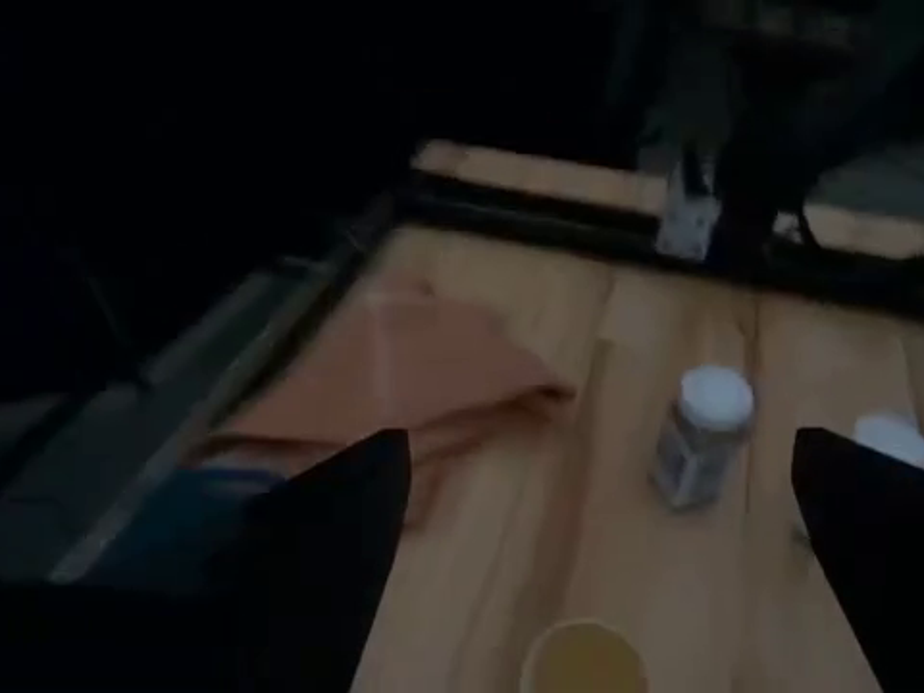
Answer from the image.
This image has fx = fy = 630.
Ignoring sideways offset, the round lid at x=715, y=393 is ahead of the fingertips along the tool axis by 26.2 cm.
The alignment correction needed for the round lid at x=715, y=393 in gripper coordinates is 9.2 cm to the right and 10.2 cm down.
